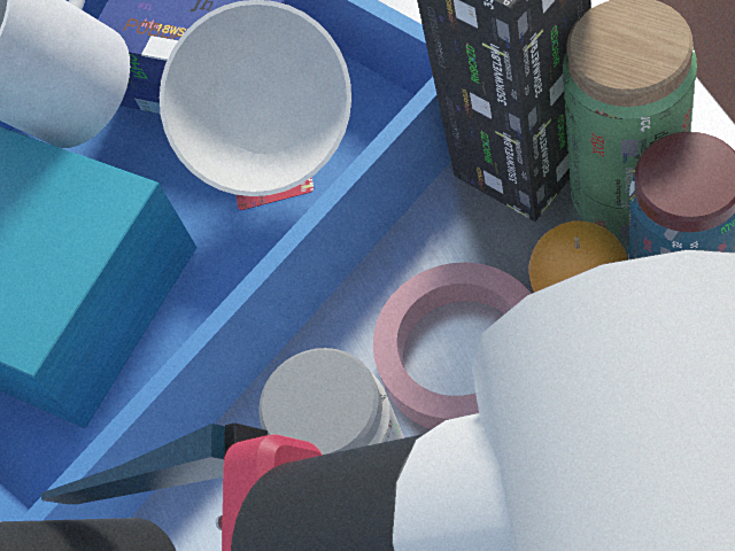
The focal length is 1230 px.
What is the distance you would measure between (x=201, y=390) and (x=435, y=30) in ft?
0.831

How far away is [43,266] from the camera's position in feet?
2.467

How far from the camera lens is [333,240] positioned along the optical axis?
769 millimetres

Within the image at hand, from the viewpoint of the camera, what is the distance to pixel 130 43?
2.764 ft

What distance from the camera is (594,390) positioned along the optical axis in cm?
30.4

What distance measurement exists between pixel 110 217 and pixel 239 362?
119 millimetres

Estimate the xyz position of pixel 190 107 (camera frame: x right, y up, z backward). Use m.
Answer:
(-0.115, 0.109, -0.801)

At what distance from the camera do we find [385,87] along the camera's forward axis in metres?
0.875

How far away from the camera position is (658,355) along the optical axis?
301mm

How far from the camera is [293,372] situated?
1.997 ft

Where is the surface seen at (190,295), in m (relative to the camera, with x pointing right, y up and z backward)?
(-0.118, -0.013, -0.820)

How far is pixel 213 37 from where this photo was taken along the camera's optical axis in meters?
0.793

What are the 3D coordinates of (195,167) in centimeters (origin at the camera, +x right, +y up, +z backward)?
(-10.9, 6.9, -78.4)

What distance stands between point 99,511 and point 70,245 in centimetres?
16.2

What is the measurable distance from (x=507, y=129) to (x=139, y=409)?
26.8 cm

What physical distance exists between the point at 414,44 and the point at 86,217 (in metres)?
0.238

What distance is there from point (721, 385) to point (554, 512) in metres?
0.051

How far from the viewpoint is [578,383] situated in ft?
1.009
